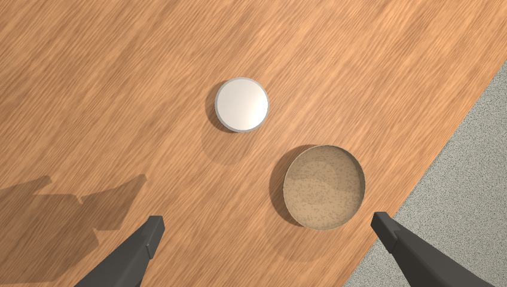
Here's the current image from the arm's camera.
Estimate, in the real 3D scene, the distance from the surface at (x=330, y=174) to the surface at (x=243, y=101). 0.20 m
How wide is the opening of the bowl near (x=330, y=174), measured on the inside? 0.14 m
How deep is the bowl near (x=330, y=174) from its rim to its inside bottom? 0.04 m
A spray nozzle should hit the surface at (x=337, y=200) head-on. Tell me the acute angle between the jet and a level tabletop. 57 degrees
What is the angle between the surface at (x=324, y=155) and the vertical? 55 degrees
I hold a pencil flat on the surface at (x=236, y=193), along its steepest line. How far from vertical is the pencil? 90 degrees
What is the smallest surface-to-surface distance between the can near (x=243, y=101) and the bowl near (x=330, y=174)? 0.08 m
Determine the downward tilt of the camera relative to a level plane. 82 degrees
